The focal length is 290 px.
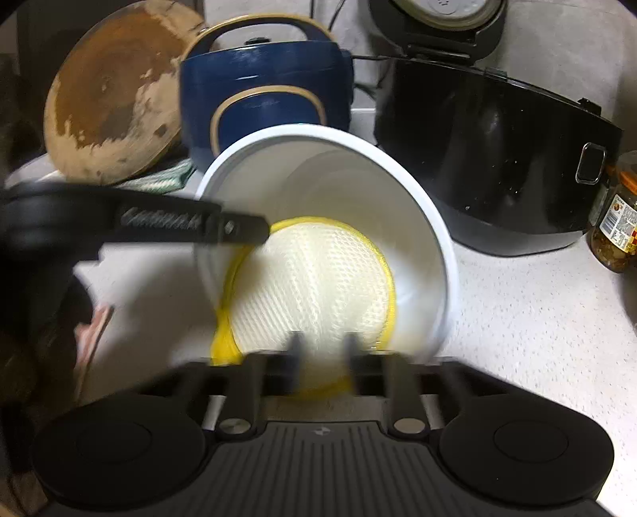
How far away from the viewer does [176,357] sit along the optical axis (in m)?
0.196

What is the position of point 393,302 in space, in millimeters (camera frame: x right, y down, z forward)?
(36, 17, 144)

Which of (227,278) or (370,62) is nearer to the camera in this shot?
(227,278)

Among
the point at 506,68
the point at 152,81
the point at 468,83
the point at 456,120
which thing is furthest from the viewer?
the point at 506,68

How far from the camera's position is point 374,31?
0.352 meters

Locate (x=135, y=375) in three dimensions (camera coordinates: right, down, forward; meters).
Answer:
(-0.140, 0.081, 0.182)

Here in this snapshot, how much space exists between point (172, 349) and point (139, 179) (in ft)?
1.173

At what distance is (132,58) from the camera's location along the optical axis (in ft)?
1.043

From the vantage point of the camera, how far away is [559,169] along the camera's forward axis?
0.181 meters

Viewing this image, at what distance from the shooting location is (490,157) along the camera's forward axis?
0.206 m

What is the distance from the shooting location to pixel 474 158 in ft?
0.714

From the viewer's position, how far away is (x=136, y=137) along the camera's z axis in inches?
15.00

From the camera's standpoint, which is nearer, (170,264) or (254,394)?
(254,394)

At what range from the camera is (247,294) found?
154 mm

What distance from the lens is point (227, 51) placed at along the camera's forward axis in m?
0.215

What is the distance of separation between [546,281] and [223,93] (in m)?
0.369

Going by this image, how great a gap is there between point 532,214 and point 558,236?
0.202 feet

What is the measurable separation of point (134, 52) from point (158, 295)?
16.17 inches

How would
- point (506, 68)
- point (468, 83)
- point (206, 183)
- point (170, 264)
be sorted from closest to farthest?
point (206, 183) → point (468, 83) → point (170, 264) → point (506, 68)

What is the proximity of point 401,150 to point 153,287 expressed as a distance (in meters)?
0.300

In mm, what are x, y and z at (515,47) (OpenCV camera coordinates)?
(372, -420, 354)

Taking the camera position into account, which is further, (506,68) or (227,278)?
(506,68)

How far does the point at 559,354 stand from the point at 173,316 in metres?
0.322
